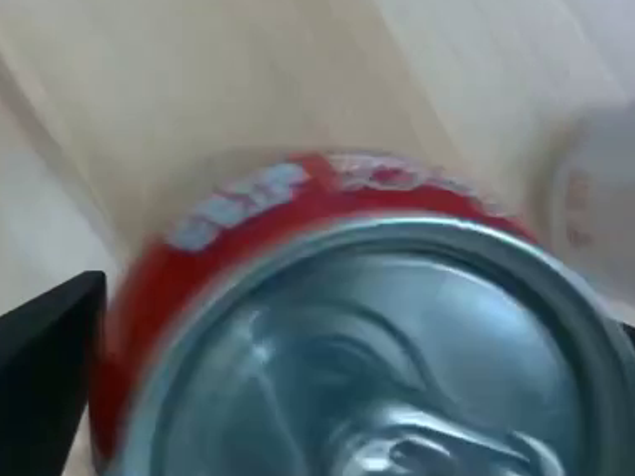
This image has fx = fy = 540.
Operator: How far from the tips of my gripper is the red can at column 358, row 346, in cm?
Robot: 3.8
